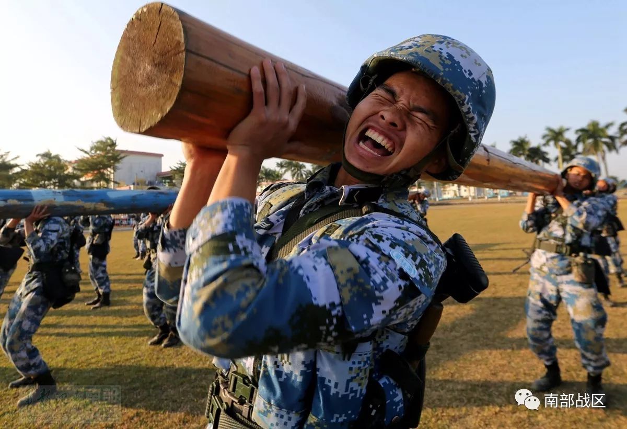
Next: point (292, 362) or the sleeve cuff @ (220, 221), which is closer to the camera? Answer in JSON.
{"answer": "sleeve cuff @ (220, 221)"}
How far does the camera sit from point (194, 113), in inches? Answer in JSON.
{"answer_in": 37.9}
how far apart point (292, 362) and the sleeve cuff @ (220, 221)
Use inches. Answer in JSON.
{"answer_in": 15.2}
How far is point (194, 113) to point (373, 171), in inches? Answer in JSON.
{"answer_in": 17.7}
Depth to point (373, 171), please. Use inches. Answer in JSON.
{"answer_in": 44.4}
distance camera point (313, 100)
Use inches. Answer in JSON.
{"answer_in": 44.0}
